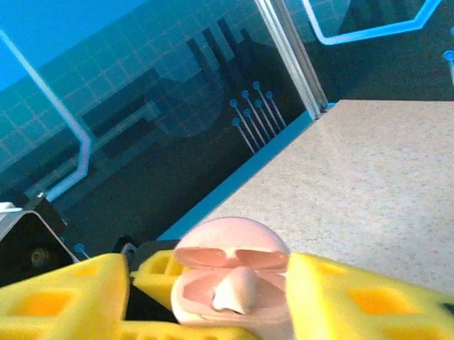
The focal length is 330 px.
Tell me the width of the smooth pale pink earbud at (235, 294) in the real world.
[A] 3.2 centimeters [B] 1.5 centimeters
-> B
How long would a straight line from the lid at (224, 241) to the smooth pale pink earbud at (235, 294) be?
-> 1.9 centimeters
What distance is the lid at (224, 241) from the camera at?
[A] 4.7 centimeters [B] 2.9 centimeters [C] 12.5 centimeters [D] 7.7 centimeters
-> C
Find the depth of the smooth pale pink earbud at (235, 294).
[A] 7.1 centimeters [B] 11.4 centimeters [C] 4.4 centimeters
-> B
